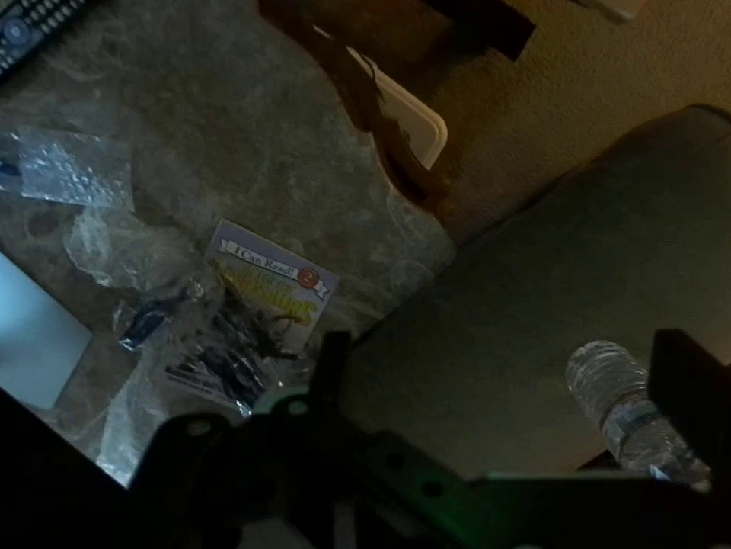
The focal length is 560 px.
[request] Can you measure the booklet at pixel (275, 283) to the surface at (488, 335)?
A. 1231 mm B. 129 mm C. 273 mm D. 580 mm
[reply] C.
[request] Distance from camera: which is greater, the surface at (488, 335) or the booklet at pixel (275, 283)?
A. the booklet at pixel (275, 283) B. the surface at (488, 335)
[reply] A.
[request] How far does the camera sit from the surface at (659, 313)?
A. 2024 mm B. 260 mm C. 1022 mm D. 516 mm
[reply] D.
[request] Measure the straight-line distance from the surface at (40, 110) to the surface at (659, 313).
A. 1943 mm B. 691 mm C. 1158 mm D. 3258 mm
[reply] B.
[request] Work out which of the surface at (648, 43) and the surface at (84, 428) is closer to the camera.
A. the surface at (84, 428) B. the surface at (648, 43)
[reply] A.
